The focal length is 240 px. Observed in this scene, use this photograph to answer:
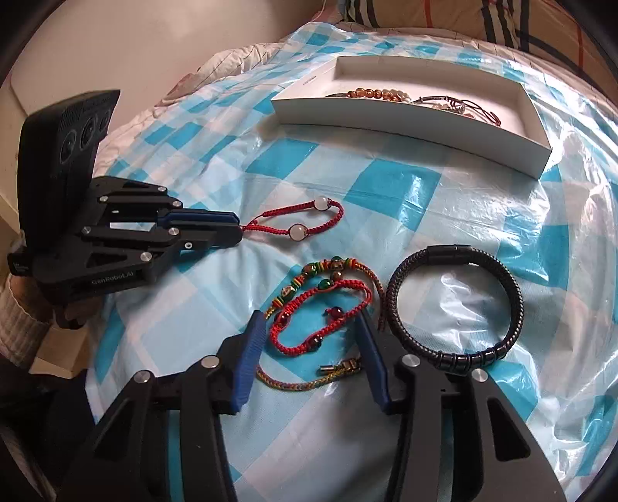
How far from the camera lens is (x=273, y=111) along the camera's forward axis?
276 mm

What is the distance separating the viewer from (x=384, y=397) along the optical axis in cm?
6.5

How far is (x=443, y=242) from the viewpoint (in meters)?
0.130

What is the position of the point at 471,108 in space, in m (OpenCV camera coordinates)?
(0.187, -0.174, 0.186)

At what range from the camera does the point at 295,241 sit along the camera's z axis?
6.03 inches

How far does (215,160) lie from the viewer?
22.0 centimetres

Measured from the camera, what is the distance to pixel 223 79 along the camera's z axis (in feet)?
1.561

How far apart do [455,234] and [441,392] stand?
0.339 ft

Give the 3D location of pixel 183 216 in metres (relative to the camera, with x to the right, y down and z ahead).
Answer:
(-0.086, -0.029, 0.143)

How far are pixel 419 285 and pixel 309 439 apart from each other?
9.6cm

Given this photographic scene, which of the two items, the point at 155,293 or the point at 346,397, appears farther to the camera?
the point at 155,293

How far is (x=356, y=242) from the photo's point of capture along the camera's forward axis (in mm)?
143

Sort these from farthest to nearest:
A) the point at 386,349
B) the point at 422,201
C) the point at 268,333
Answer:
the point at 422,201 → the point at 268,333 → the point at 386,349

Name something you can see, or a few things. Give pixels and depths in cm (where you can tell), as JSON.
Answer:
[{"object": "tray", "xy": [409, 115], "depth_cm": 16.4}, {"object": "wall", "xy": [115, 58]}, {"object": "black braided bracelet", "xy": [456, 304]}, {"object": "multicoloured cord bracelet", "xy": [309, 384]}, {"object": "red beaded bracelet", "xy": [320, 309]}]

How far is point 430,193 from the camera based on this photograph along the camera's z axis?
0.489 ft

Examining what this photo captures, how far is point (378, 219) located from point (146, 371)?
14.8 centimetres

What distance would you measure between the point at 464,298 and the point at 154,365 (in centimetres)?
17.2

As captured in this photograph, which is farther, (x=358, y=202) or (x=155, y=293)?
(x=358, y=202)
